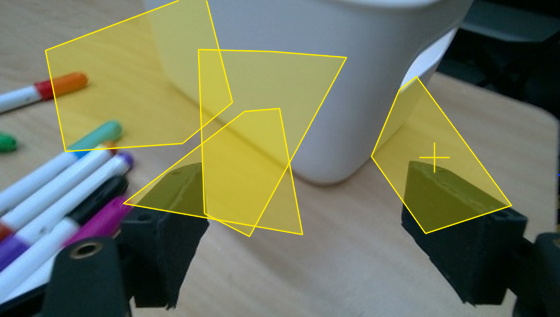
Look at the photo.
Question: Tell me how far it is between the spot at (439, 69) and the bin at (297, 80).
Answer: 191.8 centimeters

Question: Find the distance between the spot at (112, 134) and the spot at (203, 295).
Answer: 16.6 centimeters

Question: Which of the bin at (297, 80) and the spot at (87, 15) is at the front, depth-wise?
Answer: the bin at (297, 80)

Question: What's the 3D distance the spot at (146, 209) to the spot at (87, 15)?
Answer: 51.4 centimeters

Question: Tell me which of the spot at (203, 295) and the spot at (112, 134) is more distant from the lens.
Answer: the spot at (112, 134)

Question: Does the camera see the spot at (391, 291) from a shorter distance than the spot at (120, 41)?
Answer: yes

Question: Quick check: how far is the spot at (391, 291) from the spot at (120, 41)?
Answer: 43.4 centimeters

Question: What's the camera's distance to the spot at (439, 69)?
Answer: 175.6 centimeters

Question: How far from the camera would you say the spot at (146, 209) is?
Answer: 6.9 centimeters

